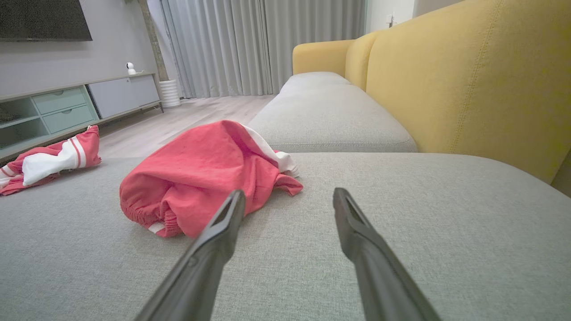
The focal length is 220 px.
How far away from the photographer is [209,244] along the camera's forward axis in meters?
0.076

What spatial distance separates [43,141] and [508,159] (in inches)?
102.90

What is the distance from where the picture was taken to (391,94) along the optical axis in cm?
94.1

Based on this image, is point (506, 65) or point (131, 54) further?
point (131, 54)

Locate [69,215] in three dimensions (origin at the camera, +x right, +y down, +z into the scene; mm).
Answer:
(-306, 52, 300)

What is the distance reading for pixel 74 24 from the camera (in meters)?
1.973

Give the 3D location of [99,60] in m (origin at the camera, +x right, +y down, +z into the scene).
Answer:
(-2.066, -1.315, 2.351)

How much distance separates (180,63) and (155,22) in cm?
61.7

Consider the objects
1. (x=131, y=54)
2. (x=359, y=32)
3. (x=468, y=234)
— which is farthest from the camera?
(x=359, y=32)

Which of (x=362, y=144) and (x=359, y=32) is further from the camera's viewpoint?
(x=359, y=32)

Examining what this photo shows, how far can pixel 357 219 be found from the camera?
0.088 m

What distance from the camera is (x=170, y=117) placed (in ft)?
8.582

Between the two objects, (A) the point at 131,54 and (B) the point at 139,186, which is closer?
(B) the point at 139,186

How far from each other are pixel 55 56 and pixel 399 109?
292.6cm

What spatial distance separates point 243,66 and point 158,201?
3.801 metres

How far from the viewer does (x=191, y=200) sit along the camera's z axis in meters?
0.228

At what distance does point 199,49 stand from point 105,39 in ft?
4.478

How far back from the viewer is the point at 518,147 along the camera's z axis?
49.2cm

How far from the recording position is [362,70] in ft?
5.073

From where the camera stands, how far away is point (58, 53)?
1.936 metres

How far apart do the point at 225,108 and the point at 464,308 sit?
3.053 m

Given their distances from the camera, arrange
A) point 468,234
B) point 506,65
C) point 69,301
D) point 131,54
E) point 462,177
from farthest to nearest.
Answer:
point 131,54
point 506,65
point 462,177
point 468,234
point 69,301

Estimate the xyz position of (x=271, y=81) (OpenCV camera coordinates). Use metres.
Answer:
(-0.235, -1.589, 3.582)
